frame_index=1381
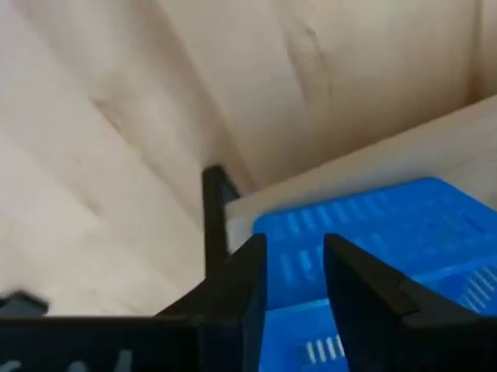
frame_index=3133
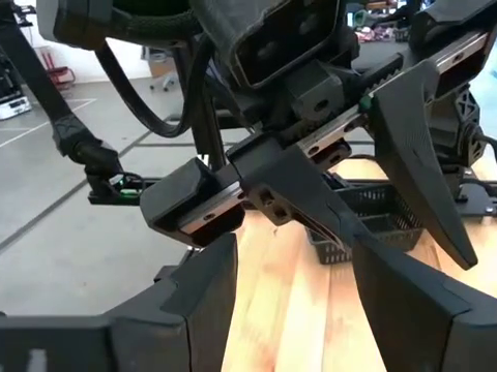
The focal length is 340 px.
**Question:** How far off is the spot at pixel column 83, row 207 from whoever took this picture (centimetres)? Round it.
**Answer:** Along the camera's viewing axis, the spot at pixel column 83, row 207 is 239cm out.

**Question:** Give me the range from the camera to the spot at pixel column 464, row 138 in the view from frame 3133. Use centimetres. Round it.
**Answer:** In camera coordinates, the spot at pixel column 464, row 138 in the view from frame 3133 has a depth of 42cm.

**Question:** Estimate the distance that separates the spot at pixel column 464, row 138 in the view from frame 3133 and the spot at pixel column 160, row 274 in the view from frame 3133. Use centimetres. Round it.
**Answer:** The real-world distance between the spot at pixel column 464, row 138 in the view from frame 3133 and the spot at pixel column 160, row 274 in the view from frame 3133 is approximately 45cm.

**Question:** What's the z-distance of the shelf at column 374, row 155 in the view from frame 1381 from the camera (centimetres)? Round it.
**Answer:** The shelf at column 374, row 155 in the view from frame 1381 is at a depth of 15cm.

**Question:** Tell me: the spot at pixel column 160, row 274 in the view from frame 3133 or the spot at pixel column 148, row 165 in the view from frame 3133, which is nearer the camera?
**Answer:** Comparing how far the spot at pixel column 160, row 274 in the view from frame 3133 and the spot at pixel column 148, row 165 in the view from frame 3133 are from the camera, the nearer is the spot at pixel column 160, row 274 in the view from frame 3133.

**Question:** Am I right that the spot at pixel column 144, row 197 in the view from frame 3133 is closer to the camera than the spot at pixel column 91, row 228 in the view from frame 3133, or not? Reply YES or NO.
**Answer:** YES

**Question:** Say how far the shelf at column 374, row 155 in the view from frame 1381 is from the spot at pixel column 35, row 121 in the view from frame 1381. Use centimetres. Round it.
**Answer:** The straight-line distance between the shelf at column 374, row 155 in the view from frame 1381 and the spot at pixel column 35, row 121 in the view from frame 1381 is 16cm.

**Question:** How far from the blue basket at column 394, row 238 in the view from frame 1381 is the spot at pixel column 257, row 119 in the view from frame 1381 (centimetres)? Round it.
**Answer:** Between the spot at pixel column 257, row 119 in the view from frame 1381 and the blue basket at column 394, row 238 in the view from frame 1381, the distance is 9cm.

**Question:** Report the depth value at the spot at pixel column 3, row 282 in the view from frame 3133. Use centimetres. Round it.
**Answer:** The spot at pixel column 3, row 282 in the view from frame 3133 appears at a camera distance of 182cm.

